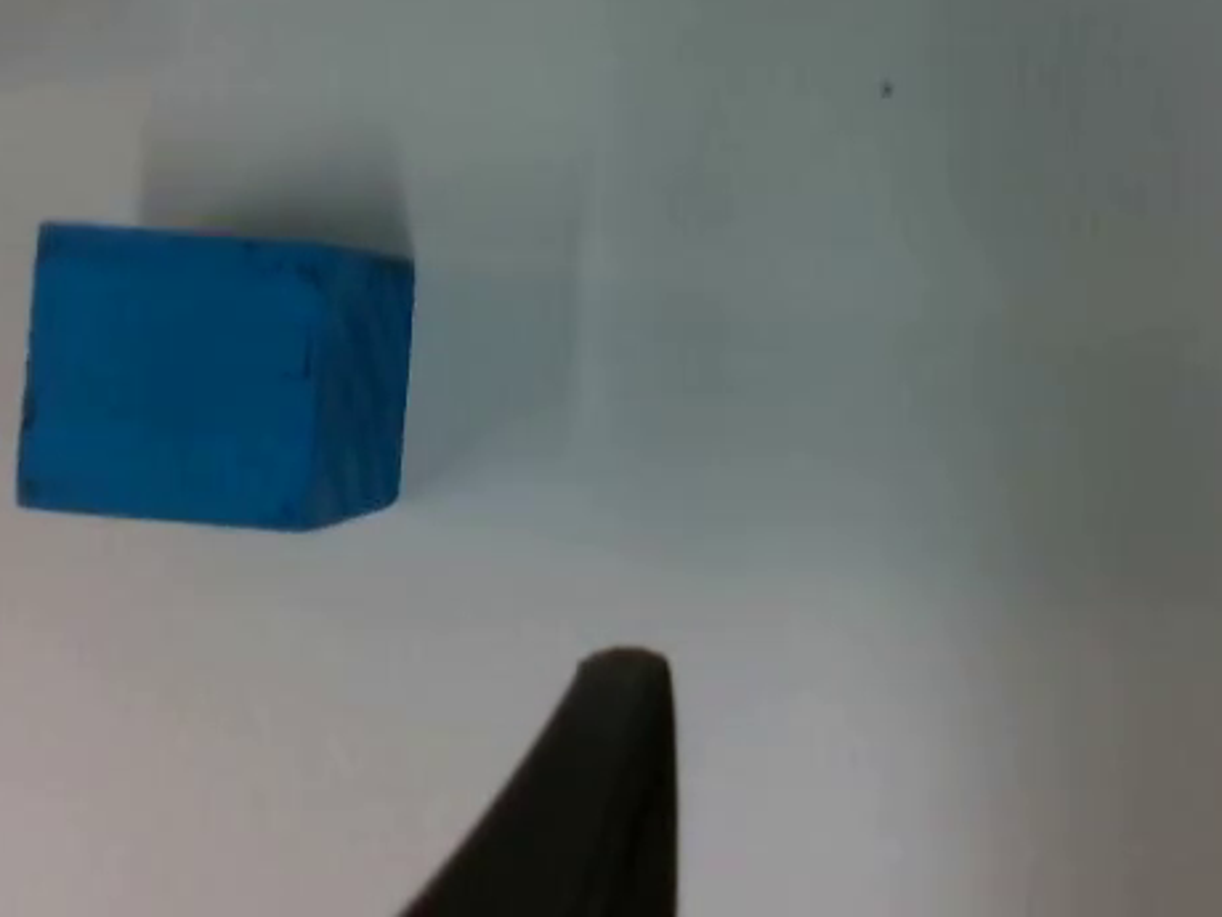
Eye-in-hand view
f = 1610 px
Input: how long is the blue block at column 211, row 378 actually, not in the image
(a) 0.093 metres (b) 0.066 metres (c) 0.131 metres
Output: b
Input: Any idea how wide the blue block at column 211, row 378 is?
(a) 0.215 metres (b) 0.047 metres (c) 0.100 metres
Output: b
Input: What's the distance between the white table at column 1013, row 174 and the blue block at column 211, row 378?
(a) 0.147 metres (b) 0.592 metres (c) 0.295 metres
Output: a
